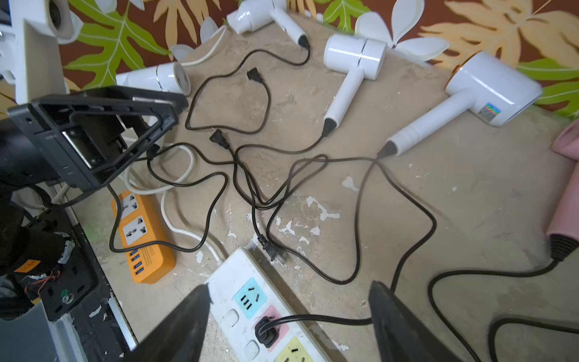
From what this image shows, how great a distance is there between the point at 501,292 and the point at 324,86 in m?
0.432

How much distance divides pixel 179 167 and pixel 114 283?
0.207m

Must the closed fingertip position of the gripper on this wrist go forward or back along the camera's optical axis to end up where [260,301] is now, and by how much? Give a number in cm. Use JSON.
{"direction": "forward", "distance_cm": 17.0}

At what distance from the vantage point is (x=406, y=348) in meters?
0.067

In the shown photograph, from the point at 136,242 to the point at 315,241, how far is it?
0.928ft

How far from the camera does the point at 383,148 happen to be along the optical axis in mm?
355

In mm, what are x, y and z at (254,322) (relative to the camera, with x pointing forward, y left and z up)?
(256, 43, -167)

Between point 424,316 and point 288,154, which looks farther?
point 288,154

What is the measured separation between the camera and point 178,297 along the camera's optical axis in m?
0.306

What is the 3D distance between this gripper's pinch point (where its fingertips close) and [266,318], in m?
0.194

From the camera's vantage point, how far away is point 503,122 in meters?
0.338

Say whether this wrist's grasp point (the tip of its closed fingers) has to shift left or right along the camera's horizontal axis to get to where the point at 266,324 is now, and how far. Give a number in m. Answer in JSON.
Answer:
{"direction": "left", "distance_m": 0.025}

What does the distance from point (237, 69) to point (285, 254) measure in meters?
0.431

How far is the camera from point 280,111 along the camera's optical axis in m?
0.441

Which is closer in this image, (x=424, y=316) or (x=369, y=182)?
(x=424, y=316)

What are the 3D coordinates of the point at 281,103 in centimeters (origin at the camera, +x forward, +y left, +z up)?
(45.2, 1.4, 16.0)

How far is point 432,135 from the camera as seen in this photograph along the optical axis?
1.226 feet

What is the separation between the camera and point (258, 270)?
283mm

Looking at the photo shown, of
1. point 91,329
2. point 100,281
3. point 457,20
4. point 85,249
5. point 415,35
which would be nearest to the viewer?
point 91,329

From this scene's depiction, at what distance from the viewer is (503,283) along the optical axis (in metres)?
0.268

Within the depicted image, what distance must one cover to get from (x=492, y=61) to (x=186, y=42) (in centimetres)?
72.9

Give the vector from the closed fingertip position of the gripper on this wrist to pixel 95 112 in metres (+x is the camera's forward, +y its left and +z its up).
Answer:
(0.053, 0.142, 0.097)

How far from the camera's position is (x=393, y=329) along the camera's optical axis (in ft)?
0.245

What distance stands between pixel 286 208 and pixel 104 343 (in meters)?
0.320

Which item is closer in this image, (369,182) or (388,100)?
(369,182)

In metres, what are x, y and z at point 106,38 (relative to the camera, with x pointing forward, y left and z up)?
(0.477, 0.428, 0.312)

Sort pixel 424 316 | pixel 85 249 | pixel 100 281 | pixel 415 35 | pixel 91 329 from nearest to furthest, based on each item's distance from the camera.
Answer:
pixel 424 316
pixel 91 329
pixel 100 281
pixel 85 249
pixel 415 35
